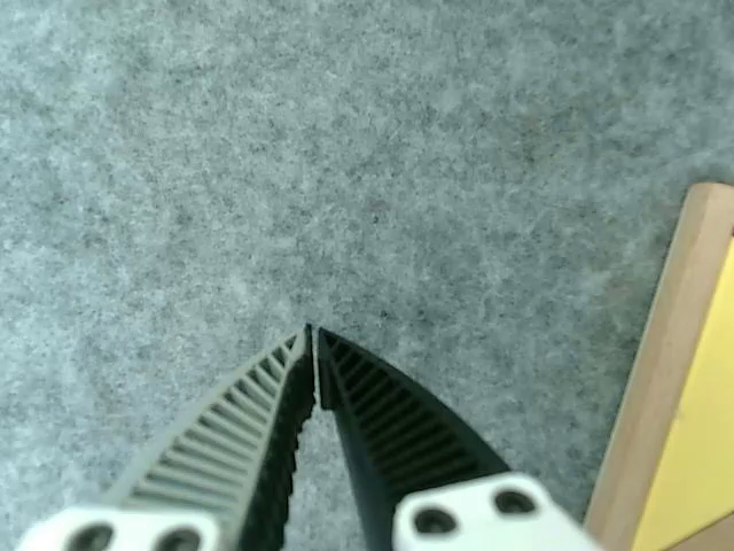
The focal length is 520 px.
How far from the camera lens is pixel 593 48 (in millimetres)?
146

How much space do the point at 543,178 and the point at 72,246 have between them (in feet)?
0.440

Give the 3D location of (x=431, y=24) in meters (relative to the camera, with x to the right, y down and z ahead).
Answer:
(0.019, -0.070, 0.144)

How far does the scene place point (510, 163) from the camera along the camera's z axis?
147 mm

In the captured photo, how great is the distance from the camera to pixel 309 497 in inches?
6.00

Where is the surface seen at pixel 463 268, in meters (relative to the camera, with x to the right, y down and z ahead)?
(0.029, -0.002, 0.149)

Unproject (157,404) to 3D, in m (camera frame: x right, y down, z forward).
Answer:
(-0.060, 0.037, 0.150)

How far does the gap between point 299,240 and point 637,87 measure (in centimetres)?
10.5

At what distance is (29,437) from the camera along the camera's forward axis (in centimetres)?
15.0

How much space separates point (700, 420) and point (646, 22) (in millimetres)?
112

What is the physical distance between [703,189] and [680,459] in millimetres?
74

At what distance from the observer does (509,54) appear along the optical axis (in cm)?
14.5

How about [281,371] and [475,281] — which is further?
[475,281]

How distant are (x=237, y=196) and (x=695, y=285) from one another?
128 millimetres

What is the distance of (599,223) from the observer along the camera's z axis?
148 millimetres

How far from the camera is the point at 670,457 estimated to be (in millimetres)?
144

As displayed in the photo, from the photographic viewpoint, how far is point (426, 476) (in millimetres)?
83

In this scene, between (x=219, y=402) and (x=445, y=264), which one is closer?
(x=219, y=402)

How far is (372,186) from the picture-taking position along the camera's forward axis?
0.146m

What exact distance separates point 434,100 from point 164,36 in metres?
0.076
